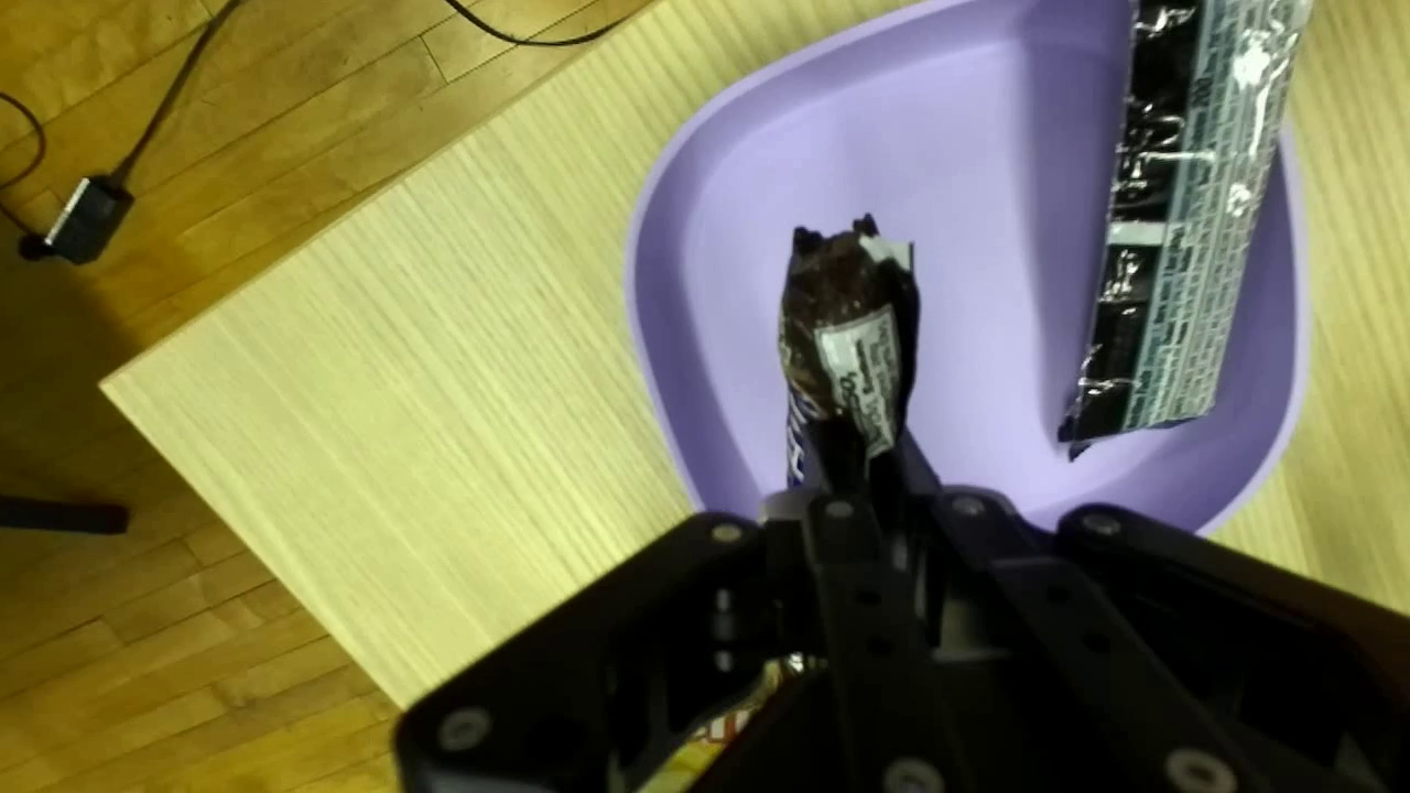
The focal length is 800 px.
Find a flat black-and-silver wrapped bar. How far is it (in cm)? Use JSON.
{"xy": [1190, 241], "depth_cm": 20.8}
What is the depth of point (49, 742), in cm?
131.8
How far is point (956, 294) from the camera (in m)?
0.254
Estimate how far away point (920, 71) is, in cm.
22.9
